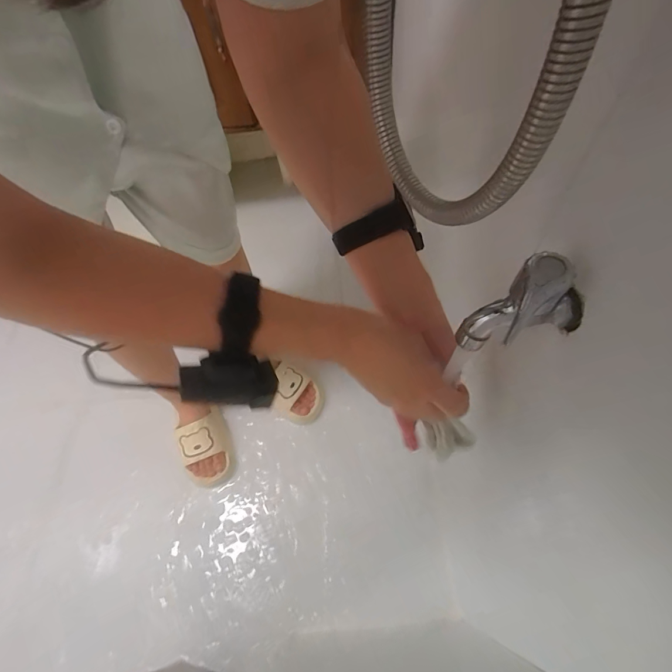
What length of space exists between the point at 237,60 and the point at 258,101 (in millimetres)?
29

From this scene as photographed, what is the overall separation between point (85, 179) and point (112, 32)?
0.456 feet

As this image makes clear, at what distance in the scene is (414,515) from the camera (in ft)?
2.35

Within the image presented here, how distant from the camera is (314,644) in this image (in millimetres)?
638

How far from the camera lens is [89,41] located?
13.60 inches

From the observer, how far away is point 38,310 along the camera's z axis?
21.9 centimetres

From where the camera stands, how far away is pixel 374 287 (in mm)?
343

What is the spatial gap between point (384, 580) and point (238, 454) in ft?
1.22

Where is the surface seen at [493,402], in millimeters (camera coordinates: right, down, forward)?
(169, 71, 404)

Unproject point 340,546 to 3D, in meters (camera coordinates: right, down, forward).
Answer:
(0.010, 0.400, 0.715)

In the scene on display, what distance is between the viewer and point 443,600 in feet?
2.10

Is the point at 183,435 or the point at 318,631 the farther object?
the point at 183,435

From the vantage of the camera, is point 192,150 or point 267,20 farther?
point 192,150

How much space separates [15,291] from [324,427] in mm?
678

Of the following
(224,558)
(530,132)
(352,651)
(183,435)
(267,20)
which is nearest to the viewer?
(530,132)

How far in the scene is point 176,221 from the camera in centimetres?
47.1

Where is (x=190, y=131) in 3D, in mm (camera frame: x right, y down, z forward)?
(-166, -234, 430)

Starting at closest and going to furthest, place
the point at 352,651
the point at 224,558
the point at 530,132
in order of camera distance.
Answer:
the point at 530,132 → the point at 352,651 → the point at 224,558

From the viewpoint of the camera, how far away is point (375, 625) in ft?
2.12

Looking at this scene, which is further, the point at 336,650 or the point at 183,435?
the point at 183,435

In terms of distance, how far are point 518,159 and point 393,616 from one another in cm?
73.9

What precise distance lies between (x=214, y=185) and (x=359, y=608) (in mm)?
722

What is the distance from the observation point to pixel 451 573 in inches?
25.62
